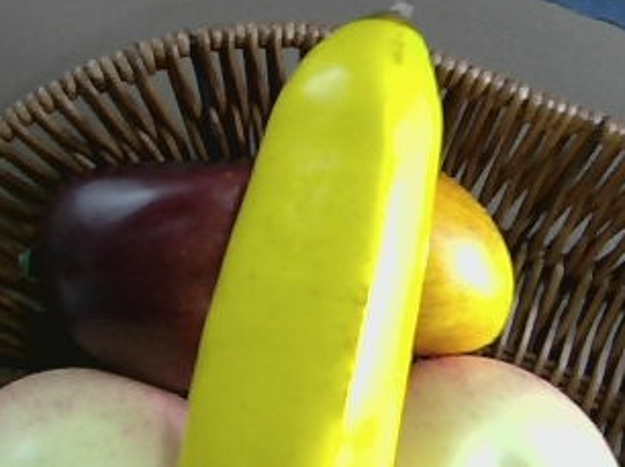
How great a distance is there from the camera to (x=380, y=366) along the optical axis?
18.3cm

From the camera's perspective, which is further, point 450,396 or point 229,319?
point 450,396

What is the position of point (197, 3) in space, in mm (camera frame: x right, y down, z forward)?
(-35, -71, 286)

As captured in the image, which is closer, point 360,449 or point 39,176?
point 360,449

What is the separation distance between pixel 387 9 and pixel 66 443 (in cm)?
15.9

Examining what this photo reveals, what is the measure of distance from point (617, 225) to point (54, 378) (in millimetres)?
156

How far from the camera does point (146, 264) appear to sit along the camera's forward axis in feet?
0.728

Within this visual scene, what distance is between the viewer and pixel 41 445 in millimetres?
208

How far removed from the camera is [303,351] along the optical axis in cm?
17.9

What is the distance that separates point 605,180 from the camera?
10.03 inches

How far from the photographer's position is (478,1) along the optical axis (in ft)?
0.948

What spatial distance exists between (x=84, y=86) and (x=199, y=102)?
3.1 cm

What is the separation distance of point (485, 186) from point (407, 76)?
76 mm

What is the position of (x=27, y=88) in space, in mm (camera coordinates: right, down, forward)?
(-86, -44, 283)

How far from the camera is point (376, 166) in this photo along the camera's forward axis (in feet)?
0.620

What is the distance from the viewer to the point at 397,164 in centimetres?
19.0

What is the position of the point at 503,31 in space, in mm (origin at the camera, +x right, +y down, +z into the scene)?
(59, -63, 289)

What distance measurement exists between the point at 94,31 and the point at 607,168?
0.508ft

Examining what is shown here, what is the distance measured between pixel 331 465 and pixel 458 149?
110 millimetres

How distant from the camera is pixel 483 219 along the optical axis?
0.242m

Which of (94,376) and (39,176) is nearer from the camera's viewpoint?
(94,376)

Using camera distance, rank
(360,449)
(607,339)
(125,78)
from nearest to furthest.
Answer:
1. (360,449)
2. (125,78)
3. (607,339)

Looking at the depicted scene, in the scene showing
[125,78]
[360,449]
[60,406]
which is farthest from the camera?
[125,78]
